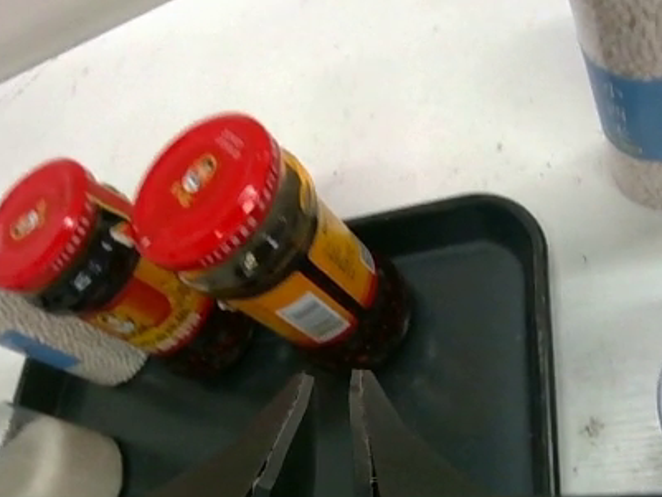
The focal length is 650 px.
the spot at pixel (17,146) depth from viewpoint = 25.1 inches
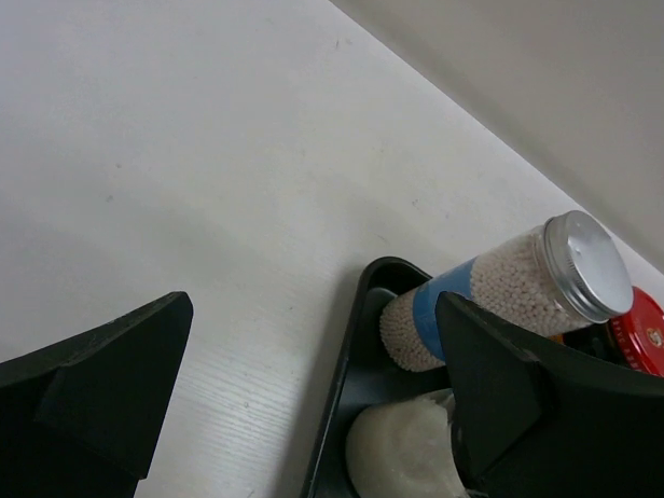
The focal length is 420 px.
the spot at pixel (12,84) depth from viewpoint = 9.5 inches
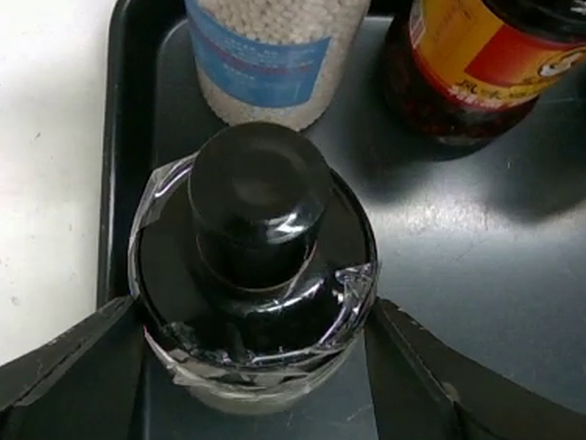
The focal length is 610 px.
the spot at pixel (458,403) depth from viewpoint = 3.3 inches
